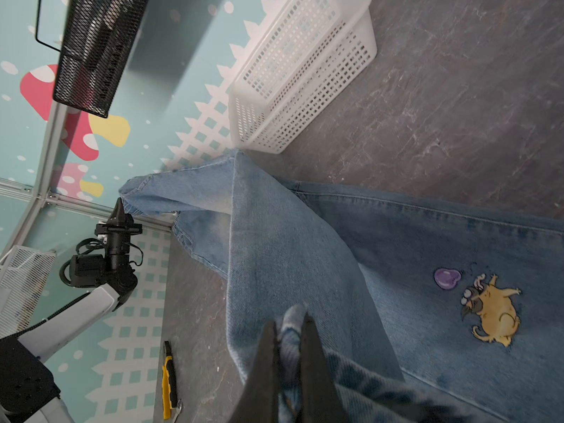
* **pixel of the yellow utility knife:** column 169, row 381
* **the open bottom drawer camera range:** Not in this picture.
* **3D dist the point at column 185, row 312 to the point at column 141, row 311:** 26.3 cm.
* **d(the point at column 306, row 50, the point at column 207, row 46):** 24.5 cm.
